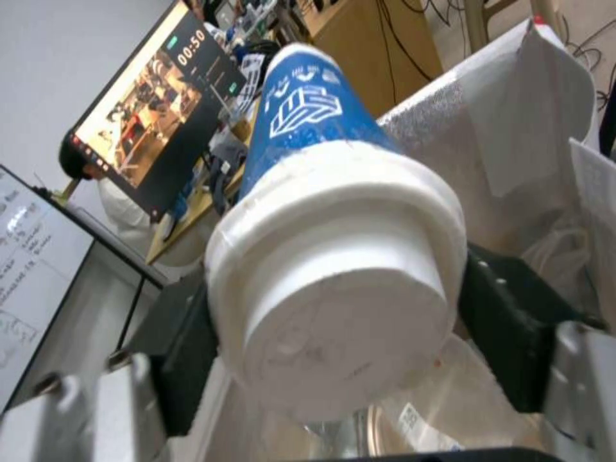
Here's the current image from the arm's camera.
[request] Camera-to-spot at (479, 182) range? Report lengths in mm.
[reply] 318 millimetres
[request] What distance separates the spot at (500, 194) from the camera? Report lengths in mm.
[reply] 313 millimetres
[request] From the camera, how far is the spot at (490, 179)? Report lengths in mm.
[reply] 313 millimetres
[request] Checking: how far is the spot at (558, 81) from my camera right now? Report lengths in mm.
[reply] 257 millimetres
